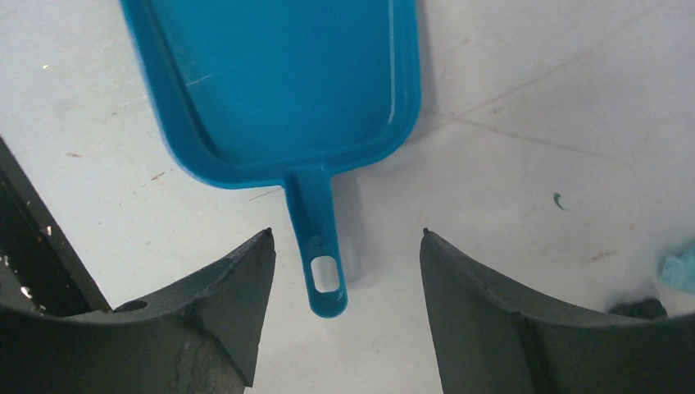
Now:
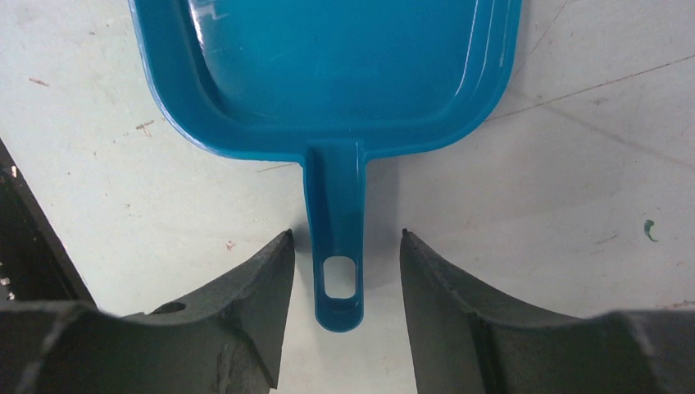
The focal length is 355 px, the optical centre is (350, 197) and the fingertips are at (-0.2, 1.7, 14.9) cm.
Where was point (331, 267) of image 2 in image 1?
[318, 268]
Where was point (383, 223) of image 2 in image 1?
[354, 226]
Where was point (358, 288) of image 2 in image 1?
[341, 281]
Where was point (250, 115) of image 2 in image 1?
[239, 157]
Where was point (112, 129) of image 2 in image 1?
[133, 183]
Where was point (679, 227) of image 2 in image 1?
[579, 195]
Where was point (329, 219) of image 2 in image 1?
[309, 227]
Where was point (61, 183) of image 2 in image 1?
[93, 232]
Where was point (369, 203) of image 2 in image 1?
[339, 211]
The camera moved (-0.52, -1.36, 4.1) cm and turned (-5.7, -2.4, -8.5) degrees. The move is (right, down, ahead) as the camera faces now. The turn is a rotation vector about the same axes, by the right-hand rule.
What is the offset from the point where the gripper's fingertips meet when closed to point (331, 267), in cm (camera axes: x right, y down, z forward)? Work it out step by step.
In image 1: (318, 268)
Lens distortion: small
With the camera's turn undone = (318, 268) rotated by (5.7, 2.4, 8.5) degrees = (326, 228)
Shift in y = 228 - 267 = -39 px
Pixels from centre = 228 - 197 = 31 px
Depth = (focal length * move down - pixels from centre * move ahead) / shift = (355 * (-1.36) - 31 * 4.1) / (-39) = (-482.8 - 127.1) / (-39) = -609.9 / (-39) = 15.6 cm
Right of the camera = (x - centre x) * depth / focal length = (331 - 350) * 15.6 / 355 = -0.8 cm
Down from the camera = (y - centre y) * depth / focal length = (267 - 197) * 15.6 / 355 = 3.1 cm
From the fingertips = (right, down, depth) - fingertips = (-0.8, 3.1, 15.6) - (-0.2, 1.7, 14.9) = (-0.6, 1.4, 0.7) cm
Between the fingers? maybe
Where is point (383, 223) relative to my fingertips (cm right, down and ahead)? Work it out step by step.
In image 1: (354, 226)
Lens distortion: small
With the camera's turn undone = (354, 226) rotated by (5.7, 2.4, 8.5) degrees = (367, 192)
Shift in y = 192 - 223 = -31 px
Pixels from centre = 192 - 197 = -5 px
Depth = (focal length * move down - pixels from centre * move ahead) / shift = (355 * (-1.36) - (-5) * 4.1) / (-31) = (-482.8 - (-20.5)) / (-31) = -462.3 / (-31) = 14.9 cm
Right of the camera = (x - centre x) * depth / focal length = (383 - 350) * 14.9 / 355 = 1.4 cm
Down from the camera = (y - centre y) * depth / focal length = (223 - 197) * 14.9 / 355 = 1.1 cm
From the fingertips = (right, down, depth) - fingertips = (1.4, 1.1, 14.9) - (-0.2, 1.7, 14.9) = (1.6, -0.6, 0.0) cm
Between the fingers? yes
